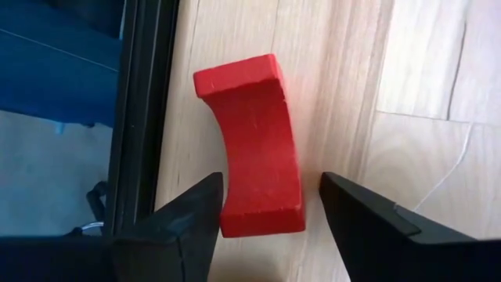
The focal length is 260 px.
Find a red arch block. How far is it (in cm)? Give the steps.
Location: (254, 141)
Endpoints: (234, 61), (266, 234)
Apparent size = √((266 - 234)² + (234 - 61)²) = 176 px
Actual size ≈ 6.0 cm
Distance = focal length · actual size / apparent size = 260 · 6.0 / 176 = 8.9 cm
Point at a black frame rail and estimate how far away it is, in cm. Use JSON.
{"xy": [145, 117], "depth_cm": 12.3}
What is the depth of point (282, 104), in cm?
9.1
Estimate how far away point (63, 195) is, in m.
1.00
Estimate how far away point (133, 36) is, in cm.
12.1
